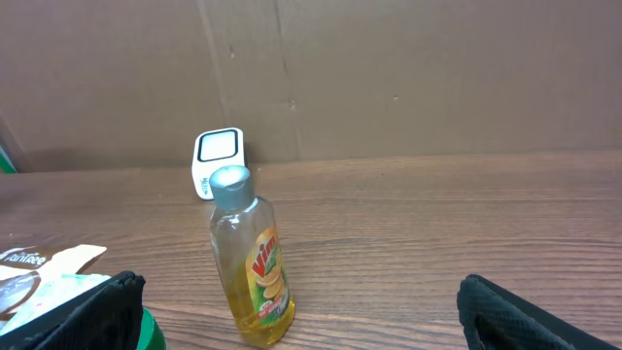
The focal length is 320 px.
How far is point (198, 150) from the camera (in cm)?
56.6
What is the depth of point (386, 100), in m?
0.569
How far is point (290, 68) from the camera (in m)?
0.580
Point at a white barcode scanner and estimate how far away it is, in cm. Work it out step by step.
Location: (219, 144)
Opposite edges: (192, 166), (244, 161)
Span in the image = sqrt((244 - 192)^2 + (166 - 161)^2) = 52 px
Actual span: about 9.0 cm
Distance = focal length * actual span / span in the image = 320 * 9.0 / 52 = 55.4 cm
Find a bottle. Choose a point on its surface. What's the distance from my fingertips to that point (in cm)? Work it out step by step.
Where the fingertips would meet: at (307, 289), depth: about 9.5 cm
Bottle: at (243, 227), depth: about 23.6 cm
Ahead = object depth - fingertip depth = 23.6 - 9.5 = 14.1 cm
Right of the fingertips: about -4.8 cm
Down from the fingertips: about 0.6 cm
Distance = sqrt(ahead^2 + right^2 + down^2) = sqrt(14.1^2 + (-4.8)^2 + 0.6^2) = 14.9 cm
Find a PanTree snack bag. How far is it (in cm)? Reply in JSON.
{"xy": [33, 265], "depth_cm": 40.0}
